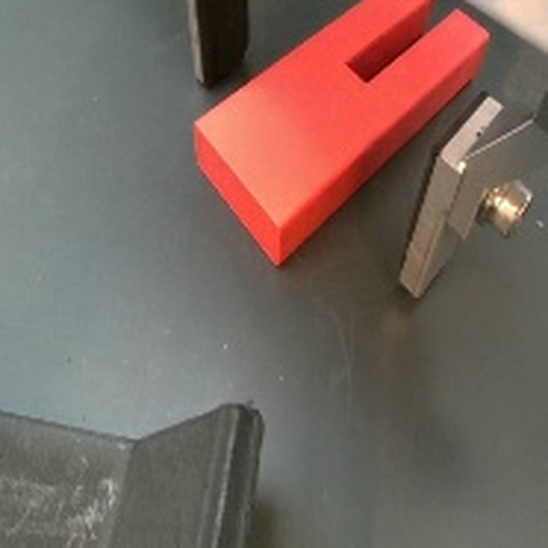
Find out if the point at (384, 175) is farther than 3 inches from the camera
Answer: yes
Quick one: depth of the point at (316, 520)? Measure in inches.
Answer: around 4.3 inches
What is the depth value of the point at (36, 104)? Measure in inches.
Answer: around 6.3 inches
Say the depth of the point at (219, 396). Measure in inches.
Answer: around 4.7 inches
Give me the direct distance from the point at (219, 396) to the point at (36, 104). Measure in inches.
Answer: around 4.1 inches
